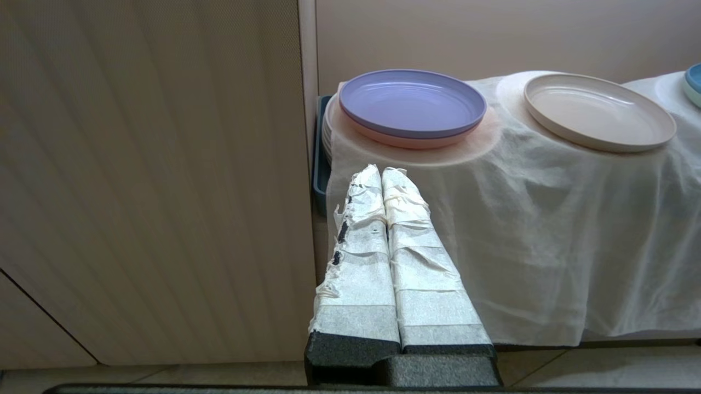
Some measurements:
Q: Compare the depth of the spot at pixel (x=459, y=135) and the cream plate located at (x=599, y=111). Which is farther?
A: cream plate located at (x=599, y=111)
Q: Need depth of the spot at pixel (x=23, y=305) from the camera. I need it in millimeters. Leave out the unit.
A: 545
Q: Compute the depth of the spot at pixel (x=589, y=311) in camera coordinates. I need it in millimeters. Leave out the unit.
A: 525
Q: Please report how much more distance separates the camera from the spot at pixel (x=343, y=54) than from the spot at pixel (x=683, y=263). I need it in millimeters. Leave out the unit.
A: 174
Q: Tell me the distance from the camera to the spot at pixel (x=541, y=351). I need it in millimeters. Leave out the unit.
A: 761
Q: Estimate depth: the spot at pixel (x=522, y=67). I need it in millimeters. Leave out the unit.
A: 702
